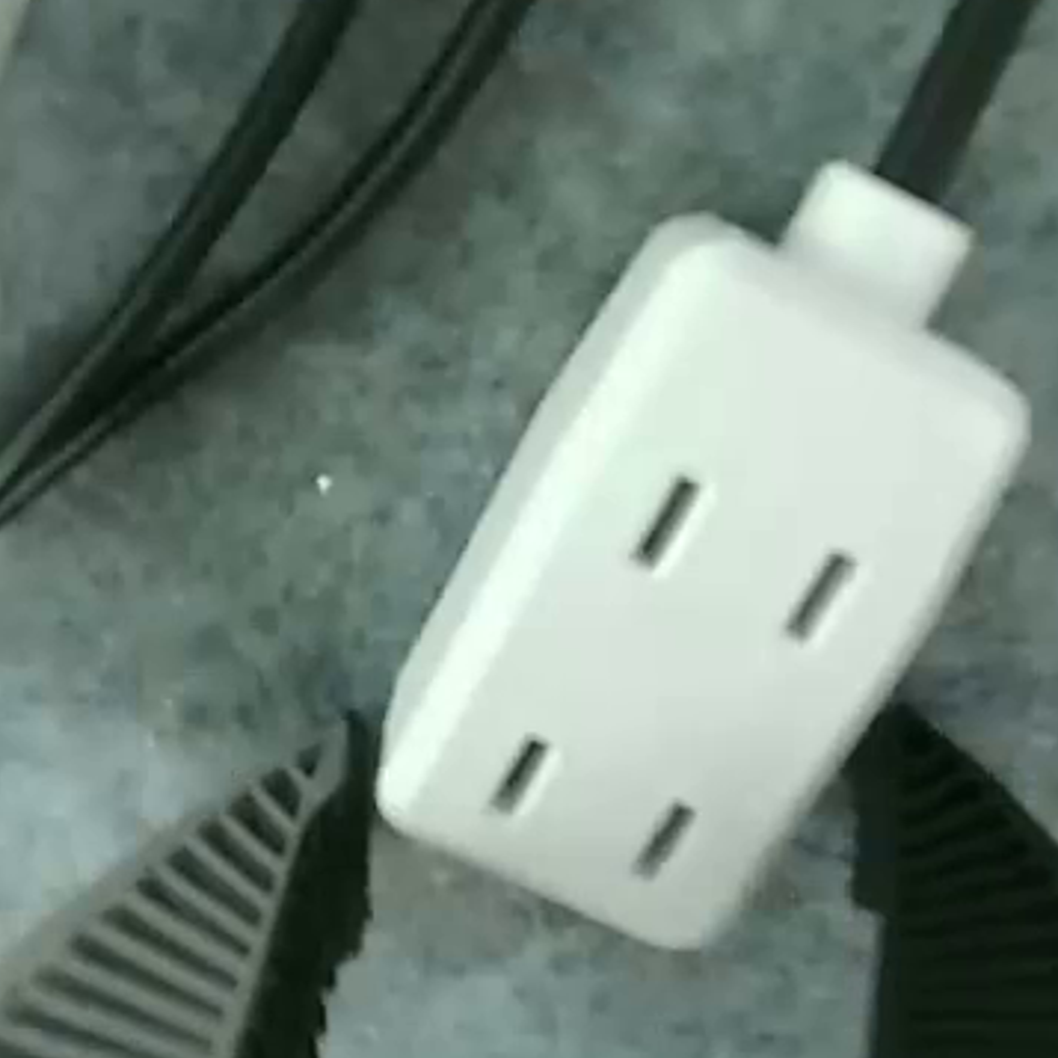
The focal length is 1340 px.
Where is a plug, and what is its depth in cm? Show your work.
Location: (736, 517)
Edge pixels: (534, 889), (908, 199)
Apparent size = √((908 - 534)² + (889 - 199)²) = 785 px
Real size ≈ 5.9 cm
Depth = focal length × real size / apparent size = 1340 × 5.9 / 785 = 10.1 cm
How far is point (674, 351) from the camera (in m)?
0.093
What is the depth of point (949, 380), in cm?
9.4
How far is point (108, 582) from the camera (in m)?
0.118
